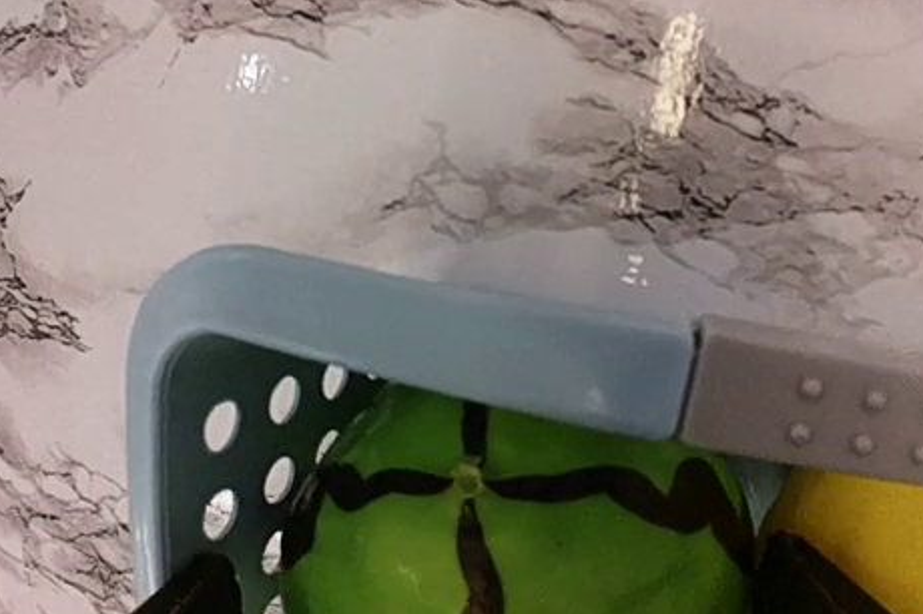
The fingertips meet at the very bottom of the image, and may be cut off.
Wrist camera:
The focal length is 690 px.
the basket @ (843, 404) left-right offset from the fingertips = Right by 31 millimeters.
